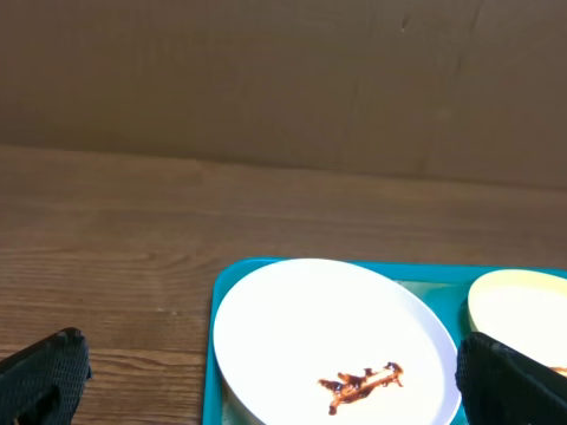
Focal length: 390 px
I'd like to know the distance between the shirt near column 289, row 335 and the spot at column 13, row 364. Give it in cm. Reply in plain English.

No shirt in view, so I can't say.

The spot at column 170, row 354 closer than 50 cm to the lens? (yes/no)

yes

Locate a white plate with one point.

column 331, row 325

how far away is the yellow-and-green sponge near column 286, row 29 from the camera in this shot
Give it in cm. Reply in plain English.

I can't find the yellow-and-green sponge in this picture.

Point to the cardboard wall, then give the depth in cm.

column 272, row 82, 55.8 cm

